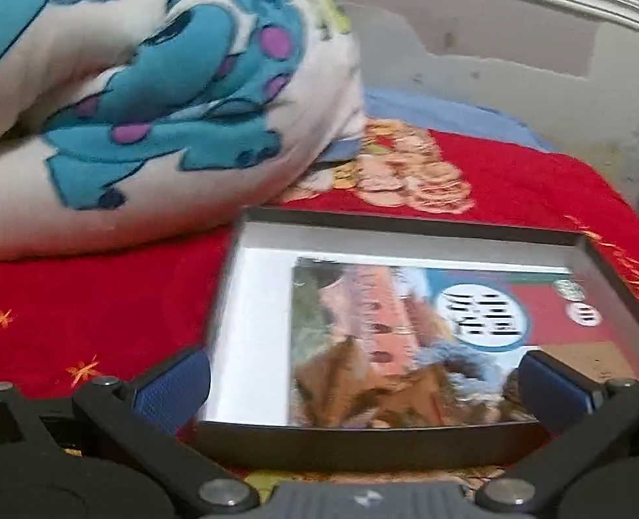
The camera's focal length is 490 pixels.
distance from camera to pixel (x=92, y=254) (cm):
39
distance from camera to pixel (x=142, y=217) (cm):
38
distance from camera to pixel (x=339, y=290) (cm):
38
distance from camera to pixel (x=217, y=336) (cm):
30
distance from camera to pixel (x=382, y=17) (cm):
106
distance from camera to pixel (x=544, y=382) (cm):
12
